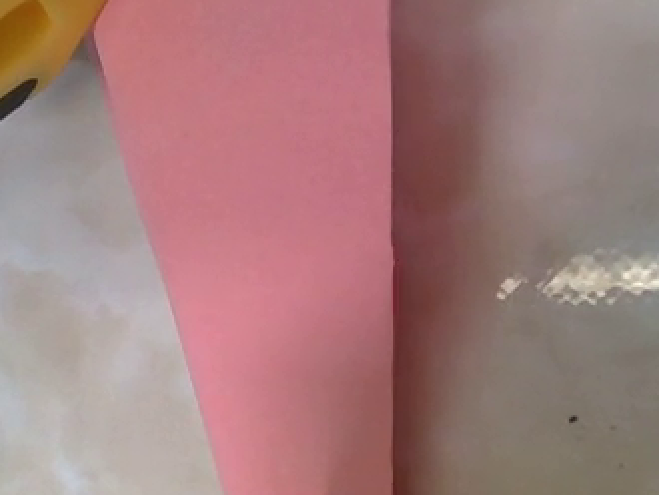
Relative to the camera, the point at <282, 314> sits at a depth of 9.7 centimetres.
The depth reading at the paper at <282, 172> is 9.5 centimetres.
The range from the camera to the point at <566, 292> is 8.3 centimetres.
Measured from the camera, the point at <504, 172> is 8.7 centimetres away.
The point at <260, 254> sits 9.8 centimetres from the camera.
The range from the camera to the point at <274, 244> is 9.7 centimetres.
